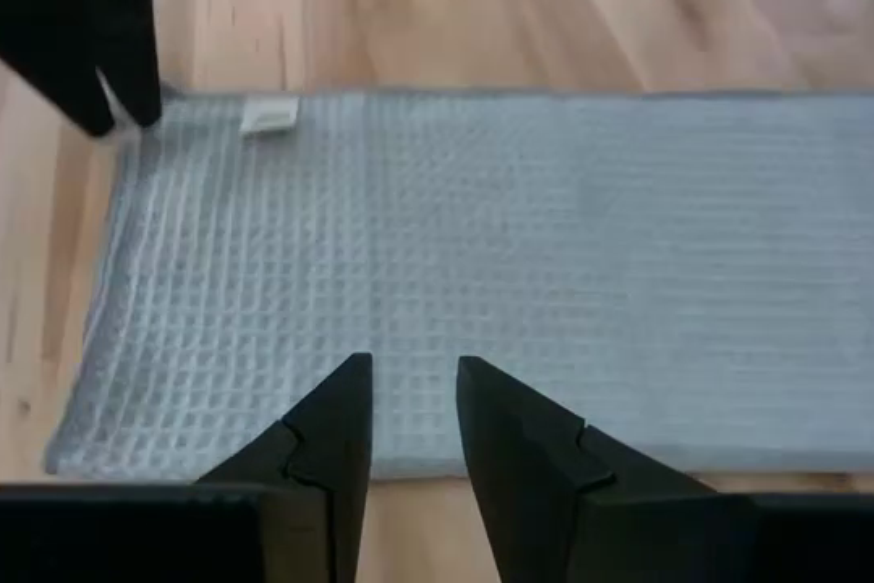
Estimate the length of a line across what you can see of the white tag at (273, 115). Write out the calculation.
Physical size ~ 2.5 cm
Edges: (243, 115), (296, 115)
Apparent size = 296 - 243 = 53 px
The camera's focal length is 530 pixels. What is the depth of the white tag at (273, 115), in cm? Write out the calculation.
Depth = focal length * physical size / apparent size = 530 * 2.5 / 53 = 25.0 cm
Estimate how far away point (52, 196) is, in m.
0.215
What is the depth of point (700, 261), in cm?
21.0
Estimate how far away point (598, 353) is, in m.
0.189
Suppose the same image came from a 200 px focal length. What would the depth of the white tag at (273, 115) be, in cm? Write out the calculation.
Depth = focal length * physical size / apparent size = 200 * 2.5 / 53 = 9.4 cm
